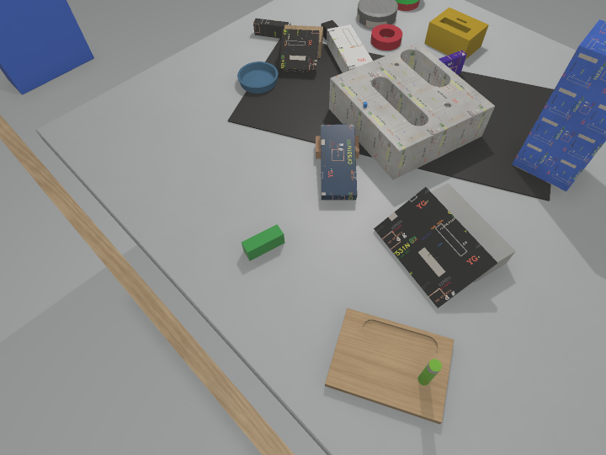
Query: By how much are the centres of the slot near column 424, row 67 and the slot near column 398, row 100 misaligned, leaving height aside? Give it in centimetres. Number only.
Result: 9.9
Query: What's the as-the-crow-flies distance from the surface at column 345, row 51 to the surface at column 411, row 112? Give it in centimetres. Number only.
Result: 20.9
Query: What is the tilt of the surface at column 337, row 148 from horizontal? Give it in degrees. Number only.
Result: 12
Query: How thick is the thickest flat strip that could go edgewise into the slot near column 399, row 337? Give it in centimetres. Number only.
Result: 2.7
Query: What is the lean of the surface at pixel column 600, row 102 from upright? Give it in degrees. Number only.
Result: 0
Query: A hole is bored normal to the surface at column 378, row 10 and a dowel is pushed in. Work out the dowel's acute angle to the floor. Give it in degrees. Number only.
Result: 87
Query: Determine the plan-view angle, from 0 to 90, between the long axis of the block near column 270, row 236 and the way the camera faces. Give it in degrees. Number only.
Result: 61
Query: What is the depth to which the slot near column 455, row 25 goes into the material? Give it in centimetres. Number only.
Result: 1.1
